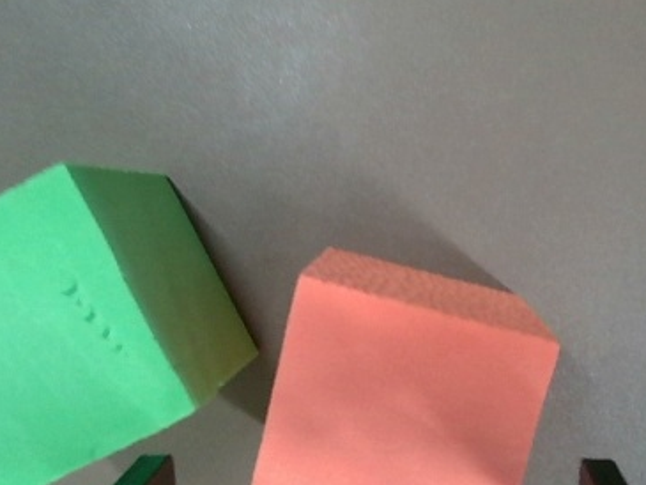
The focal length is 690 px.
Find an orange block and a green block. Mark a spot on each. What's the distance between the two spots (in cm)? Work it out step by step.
Orange block: at (416, 372), depth: about 15.2 cm
Green block: at (57, 323), depth: about 15.1 cm
Offset in the image plane: about 8.0 cm
Depth offset = 15.2 - 15.1 = 0.1 cm
Straight-line distance = sqrt(offset in the image plane^2 + depth offset^2) = sqrt(8.0^2 + 0.1^2) = 8.0 cm
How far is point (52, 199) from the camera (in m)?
0.149
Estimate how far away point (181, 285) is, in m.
0.177
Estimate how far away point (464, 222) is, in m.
0.210
